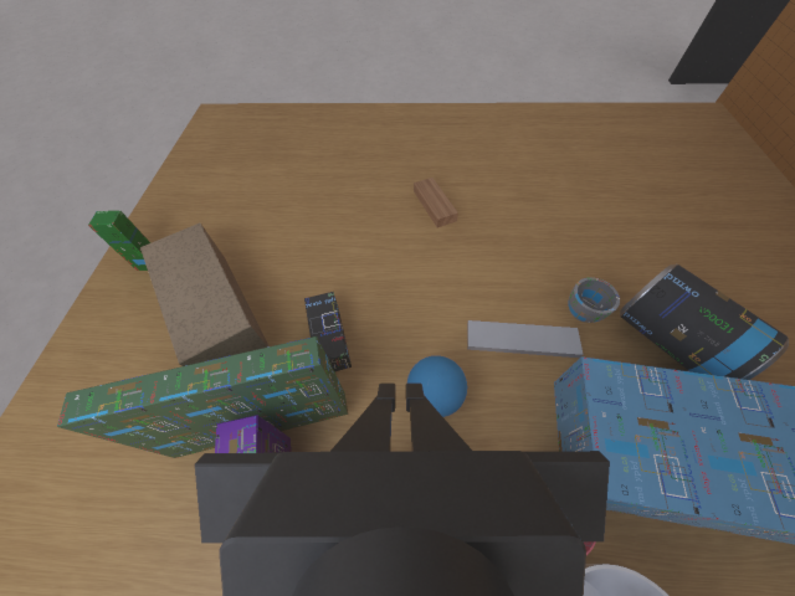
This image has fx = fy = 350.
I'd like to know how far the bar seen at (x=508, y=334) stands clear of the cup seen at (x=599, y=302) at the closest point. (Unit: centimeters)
1
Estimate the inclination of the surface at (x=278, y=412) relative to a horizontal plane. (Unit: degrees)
90
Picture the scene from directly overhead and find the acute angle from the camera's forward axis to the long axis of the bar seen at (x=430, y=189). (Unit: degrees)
20
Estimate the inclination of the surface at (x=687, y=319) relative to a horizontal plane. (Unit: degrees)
46
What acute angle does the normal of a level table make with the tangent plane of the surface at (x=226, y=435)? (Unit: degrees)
90
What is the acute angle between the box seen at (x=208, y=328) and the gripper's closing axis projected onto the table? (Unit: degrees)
57
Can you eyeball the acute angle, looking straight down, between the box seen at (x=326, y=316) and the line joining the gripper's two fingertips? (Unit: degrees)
74
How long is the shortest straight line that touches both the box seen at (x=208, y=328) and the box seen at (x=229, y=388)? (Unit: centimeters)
4
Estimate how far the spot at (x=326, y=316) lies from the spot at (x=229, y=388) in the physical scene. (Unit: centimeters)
15
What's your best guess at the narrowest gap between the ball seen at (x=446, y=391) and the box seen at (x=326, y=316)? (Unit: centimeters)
6
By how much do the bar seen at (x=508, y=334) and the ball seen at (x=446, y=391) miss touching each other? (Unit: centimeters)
4
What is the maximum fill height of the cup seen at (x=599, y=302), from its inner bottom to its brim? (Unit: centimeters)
3
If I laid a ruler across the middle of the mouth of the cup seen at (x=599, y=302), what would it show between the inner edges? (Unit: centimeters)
4
